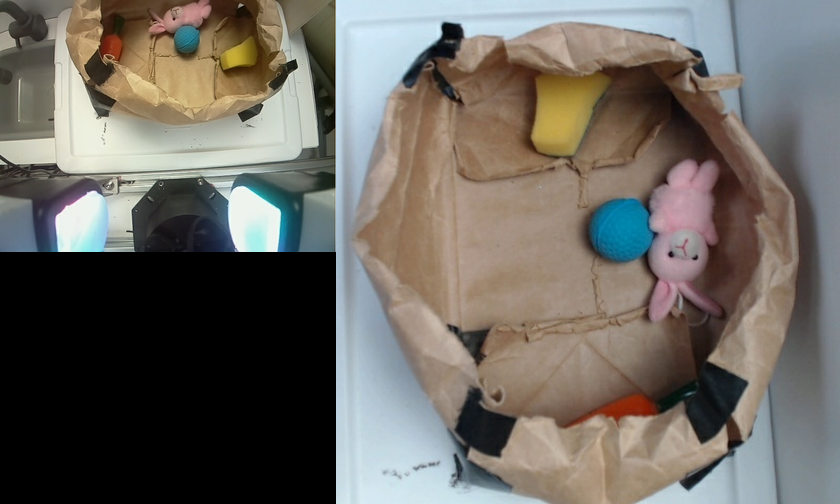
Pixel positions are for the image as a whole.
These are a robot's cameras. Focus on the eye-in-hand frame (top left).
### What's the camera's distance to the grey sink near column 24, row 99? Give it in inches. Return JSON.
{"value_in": 12.4}

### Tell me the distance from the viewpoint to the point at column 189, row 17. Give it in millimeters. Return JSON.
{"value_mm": 262}

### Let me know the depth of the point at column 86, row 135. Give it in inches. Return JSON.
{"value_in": 11.3}

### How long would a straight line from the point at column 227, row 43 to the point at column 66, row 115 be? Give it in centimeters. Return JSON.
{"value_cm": 29.9}

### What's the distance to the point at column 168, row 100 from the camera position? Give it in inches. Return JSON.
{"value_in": 6.4}

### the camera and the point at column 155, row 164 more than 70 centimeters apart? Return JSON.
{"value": false}

